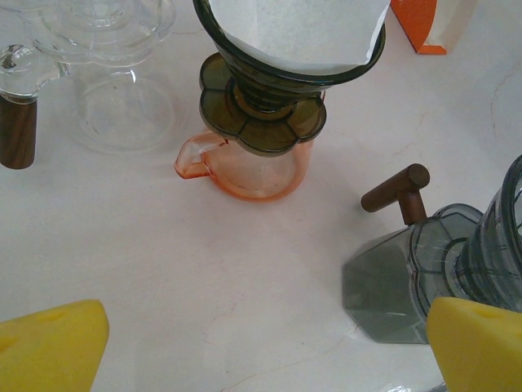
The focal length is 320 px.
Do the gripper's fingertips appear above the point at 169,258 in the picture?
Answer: No.
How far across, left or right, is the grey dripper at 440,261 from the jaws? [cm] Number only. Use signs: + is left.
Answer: -10.9
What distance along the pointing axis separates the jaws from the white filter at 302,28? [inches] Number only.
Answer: 6.2
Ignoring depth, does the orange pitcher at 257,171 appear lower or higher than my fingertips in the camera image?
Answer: Higher.
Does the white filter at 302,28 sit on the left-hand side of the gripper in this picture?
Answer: No.
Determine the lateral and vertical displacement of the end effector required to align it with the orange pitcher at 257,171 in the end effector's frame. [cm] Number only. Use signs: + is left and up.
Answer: (0.7, -4.2)
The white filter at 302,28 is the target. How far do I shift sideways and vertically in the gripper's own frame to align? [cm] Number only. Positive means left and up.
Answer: (-2.3, 8.0)
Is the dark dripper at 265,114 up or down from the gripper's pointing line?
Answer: up
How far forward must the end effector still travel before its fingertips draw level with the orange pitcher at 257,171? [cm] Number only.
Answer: 22.1
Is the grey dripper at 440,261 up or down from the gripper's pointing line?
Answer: down
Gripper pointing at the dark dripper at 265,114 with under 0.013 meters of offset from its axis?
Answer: No.
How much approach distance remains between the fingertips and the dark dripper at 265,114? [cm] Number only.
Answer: 15.8
